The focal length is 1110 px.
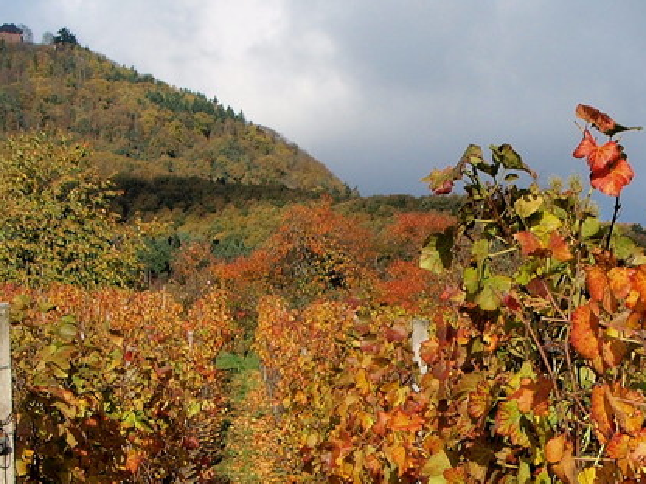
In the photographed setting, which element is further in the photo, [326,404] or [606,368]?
[326,404]

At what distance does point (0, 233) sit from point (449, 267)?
28.6 m

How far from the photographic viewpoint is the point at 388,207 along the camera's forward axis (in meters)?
73.0

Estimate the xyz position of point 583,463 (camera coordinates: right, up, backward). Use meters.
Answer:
(0.66, -0.56, -2.72)

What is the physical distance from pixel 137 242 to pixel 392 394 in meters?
33.1

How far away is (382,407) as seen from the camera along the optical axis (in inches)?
246

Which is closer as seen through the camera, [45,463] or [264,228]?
[45,463]

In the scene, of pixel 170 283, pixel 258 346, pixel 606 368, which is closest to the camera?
pixel 606 368

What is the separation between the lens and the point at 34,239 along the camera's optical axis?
30962 mm

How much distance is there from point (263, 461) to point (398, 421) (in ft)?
52.8

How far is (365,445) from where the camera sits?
641 centimetres

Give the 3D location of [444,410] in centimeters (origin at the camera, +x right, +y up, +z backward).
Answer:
(49, -68, -440)

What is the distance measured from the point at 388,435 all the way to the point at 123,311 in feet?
69.3

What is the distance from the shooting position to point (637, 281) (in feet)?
7.54

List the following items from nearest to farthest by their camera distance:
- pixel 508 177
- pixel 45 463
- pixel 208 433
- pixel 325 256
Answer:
pixel 508 177, pixel 45 463, pixel 208 433, pixel 325 256

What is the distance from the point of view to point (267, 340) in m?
24.0

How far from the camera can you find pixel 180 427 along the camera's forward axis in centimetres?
1255

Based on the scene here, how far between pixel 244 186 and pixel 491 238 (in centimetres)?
7948

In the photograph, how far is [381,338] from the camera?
7.59 meters

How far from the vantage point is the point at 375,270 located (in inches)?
1603

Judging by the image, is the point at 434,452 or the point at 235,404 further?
the point at 235,404

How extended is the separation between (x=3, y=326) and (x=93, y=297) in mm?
24288

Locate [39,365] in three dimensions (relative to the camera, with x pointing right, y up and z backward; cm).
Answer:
(-143, -65, -600)
